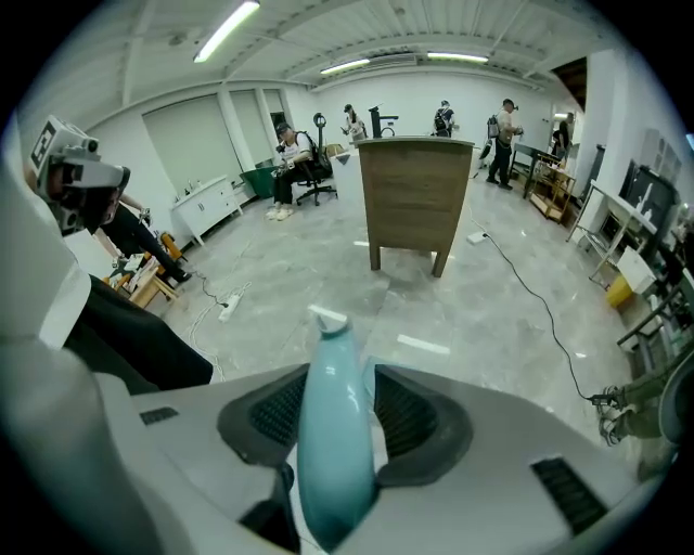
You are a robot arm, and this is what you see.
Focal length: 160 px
real distance point column 253, row 306 to point column 210, row 243 (millimeters)	1869
real distance point column 491, row 262 to point column 216, row 181 (millimeters)	3664
real distance point column 389, row 152 to point column 422, row 281 (millimeters)	724
point column 210, row 243 camera range (millimeters)	2016
viewer distance to point column 491, row 262 (millimeters)	957
nearer the camera, point column 216, row 181 or point column 389, row 152	point column 389, row 152
point column 422, row 281 camera distance (millimeters)	963
